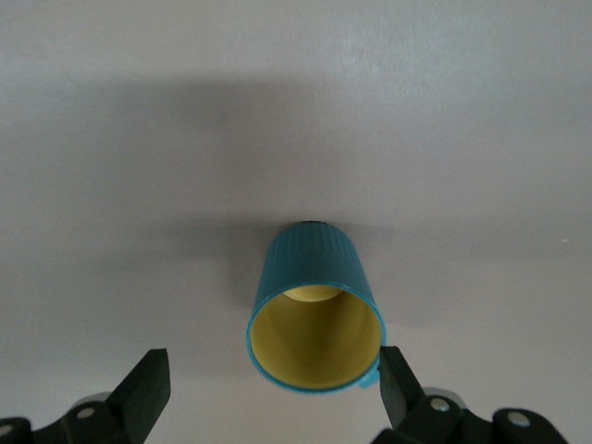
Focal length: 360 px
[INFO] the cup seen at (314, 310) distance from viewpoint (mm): 291
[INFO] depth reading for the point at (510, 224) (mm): 276
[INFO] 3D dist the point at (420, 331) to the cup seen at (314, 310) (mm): 100
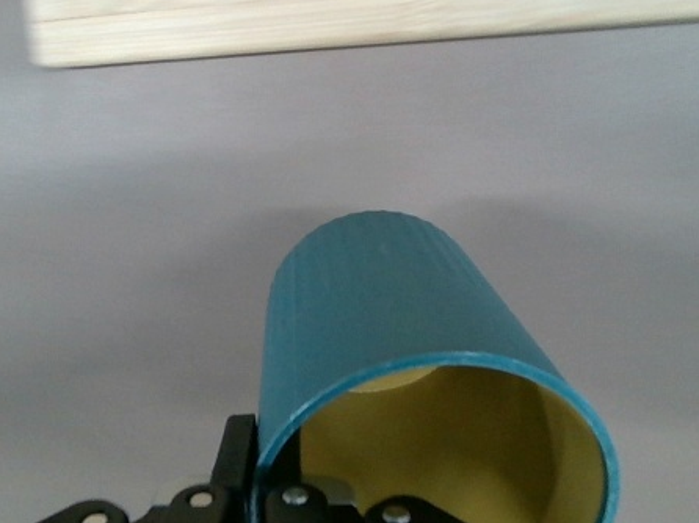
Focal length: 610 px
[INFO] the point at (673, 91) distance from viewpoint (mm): 256
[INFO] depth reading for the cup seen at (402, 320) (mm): 142
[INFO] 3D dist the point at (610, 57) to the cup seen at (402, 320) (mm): 178
